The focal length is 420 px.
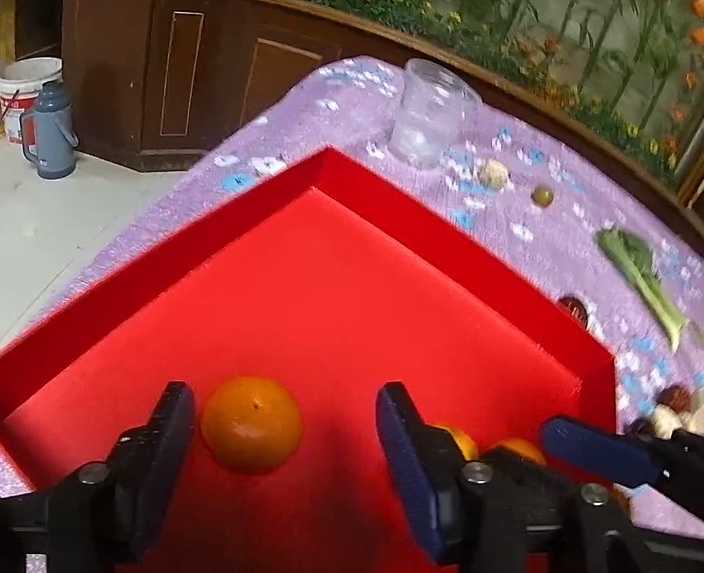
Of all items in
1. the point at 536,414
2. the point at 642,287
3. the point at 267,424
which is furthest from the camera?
the point at 642,287

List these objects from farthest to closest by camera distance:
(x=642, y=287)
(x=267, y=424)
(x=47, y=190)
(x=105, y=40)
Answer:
(x=47, y=190), (x=105, y=40), (x=642, y=287), (x=267, y=424)

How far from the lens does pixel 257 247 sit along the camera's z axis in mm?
210

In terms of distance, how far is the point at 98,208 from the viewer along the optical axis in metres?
1.197

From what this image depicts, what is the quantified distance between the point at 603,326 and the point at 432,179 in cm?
20.3

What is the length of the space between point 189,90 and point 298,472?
1.462 m

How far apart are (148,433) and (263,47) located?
137.1cm

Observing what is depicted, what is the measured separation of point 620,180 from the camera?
4.009 ft

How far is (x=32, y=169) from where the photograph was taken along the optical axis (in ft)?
3.925

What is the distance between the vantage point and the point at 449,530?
0.230 feet

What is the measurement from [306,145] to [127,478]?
0.300m

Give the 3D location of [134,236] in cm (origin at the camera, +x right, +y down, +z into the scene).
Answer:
(-11.7, -2.8, 20.2)

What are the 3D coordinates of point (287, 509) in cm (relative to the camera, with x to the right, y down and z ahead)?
(-2.1, 8.0, 13.2)

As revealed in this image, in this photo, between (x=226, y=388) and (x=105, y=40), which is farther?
(x=105, y=40)

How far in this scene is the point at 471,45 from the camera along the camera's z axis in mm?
1135

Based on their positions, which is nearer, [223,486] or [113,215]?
[223,486]

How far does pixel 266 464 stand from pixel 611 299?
36.5cm

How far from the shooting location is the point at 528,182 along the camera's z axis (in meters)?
0.470

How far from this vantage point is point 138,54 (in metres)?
1.073

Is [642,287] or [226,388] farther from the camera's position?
[642,287]

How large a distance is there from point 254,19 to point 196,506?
4.518 feet

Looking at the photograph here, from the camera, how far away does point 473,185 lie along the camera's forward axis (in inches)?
15.59

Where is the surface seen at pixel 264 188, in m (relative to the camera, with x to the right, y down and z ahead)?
(-0.044, -0.050, 0.205)
